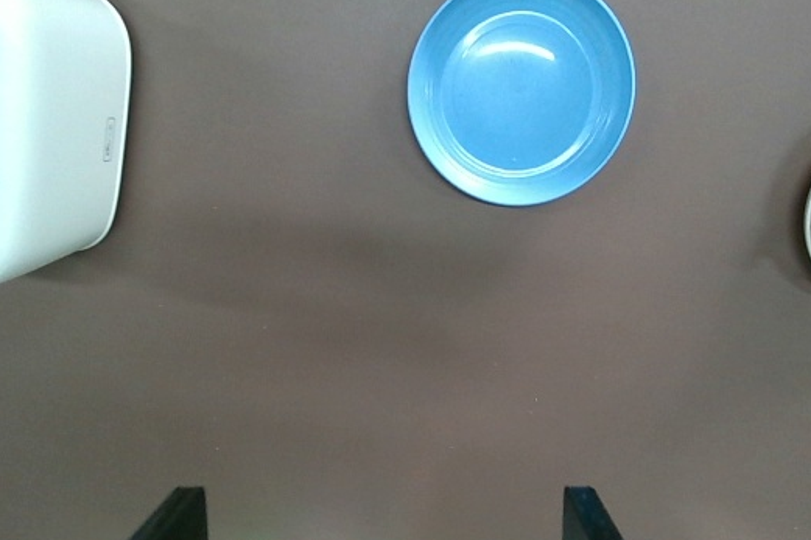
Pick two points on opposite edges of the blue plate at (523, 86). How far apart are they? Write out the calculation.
Actual span ≈ 19.8 cm
Edges: (407, 87), (634, 87)
Span in the image = 634 - 407 = 227 px
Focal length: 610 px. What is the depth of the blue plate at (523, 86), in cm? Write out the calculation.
Depth = focal length * actual span / span in the image = 610 * 19.8 / 227 = 53.2 cm
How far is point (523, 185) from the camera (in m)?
0.561
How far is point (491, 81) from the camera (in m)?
0.541
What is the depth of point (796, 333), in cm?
62.5
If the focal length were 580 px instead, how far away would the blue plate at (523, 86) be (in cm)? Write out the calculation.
Depth = focal length * actual span / span in the image = 580 * 19.8 / 227 = 50.6 cm
